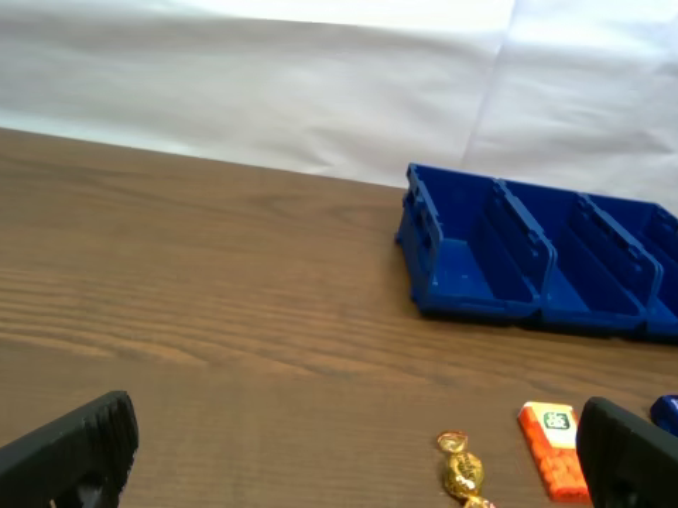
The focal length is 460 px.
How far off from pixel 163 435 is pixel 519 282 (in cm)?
30.0

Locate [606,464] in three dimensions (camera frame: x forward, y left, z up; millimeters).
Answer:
(80, -48, -38)

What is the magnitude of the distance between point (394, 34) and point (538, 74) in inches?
6.95

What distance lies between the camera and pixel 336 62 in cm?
52.2

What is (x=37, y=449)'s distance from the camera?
74 mm

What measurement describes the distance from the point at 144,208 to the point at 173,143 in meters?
0.146

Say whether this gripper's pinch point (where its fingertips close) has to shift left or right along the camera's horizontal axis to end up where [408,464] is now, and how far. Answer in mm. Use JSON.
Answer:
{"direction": "right", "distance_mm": 40}

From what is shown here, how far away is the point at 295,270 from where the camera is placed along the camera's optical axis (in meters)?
0.422

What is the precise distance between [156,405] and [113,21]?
1.441 ft

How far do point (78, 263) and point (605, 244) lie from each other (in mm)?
470

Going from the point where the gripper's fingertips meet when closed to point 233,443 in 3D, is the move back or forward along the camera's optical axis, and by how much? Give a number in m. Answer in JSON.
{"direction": "forward", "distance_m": 0.169}

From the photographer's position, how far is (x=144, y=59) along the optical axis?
0.526 metres

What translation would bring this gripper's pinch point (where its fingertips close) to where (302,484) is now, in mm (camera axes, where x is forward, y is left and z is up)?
(155, 22, -92)

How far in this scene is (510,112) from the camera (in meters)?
0.551

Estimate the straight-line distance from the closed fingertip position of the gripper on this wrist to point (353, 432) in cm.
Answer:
20.4

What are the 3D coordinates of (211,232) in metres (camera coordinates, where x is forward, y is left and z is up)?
(0.449, 0.124, 0.021)

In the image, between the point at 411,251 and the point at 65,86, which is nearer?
the point at 411,251

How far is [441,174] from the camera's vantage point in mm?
469

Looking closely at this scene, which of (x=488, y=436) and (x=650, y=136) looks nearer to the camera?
(x=488, y=436)

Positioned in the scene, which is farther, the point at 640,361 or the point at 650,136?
the point at 650,136

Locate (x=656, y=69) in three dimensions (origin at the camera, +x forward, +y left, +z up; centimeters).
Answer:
(52.7, -37.4, 21.7)

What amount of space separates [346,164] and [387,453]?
1.280 feet

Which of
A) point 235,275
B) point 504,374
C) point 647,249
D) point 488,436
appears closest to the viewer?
point 488,436

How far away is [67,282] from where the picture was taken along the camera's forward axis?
13.96 inches

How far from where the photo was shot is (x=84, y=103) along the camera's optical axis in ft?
1.814

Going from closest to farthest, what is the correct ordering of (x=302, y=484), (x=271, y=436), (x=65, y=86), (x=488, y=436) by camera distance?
(x=302, y=484)
(x=271, y=436)
(x=488, y=436)
(x=65, y=86)

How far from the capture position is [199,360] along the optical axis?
313 mm
